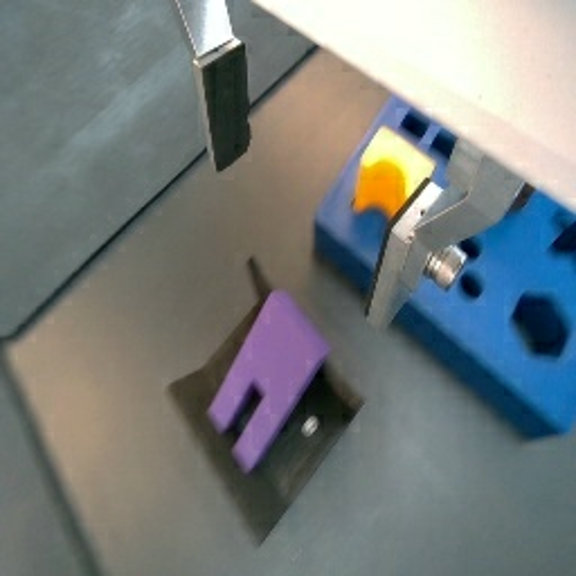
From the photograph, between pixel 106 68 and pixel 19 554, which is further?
pixel 106 68

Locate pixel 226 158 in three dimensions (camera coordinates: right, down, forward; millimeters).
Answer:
(-25, -43, 157)

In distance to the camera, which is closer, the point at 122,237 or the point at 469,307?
the point at 469,307

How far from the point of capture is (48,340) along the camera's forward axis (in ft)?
1.165

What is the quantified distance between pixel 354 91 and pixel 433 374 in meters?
0.261

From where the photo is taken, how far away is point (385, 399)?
31.4 centimetres

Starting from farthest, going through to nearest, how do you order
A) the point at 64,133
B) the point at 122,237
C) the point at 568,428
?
the point at 122,237, the point at 64,133, the point at 568,428

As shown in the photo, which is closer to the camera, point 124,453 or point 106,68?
point 124,453

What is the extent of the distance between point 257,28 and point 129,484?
1.265ft

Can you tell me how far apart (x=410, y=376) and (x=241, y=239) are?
7.66 inches

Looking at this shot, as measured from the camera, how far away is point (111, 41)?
0.349 metres

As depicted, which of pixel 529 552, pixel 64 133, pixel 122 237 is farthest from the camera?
pixel 122 237

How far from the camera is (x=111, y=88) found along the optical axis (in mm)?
355

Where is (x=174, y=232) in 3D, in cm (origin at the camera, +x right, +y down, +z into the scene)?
(-11.6, -4.5, 38.0)

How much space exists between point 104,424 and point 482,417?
34.2cm

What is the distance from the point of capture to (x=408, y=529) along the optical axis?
28.3cm

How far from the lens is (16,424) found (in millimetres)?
323

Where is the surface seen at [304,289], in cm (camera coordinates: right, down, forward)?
(2.3, 0.1, 35.0)

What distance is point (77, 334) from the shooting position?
35.5 cm

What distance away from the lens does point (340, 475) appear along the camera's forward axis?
0.299 m

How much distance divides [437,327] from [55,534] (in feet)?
1.116

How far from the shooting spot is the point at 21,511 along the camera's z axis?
0.286 metres

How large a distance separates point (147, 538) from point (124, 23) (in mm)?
368
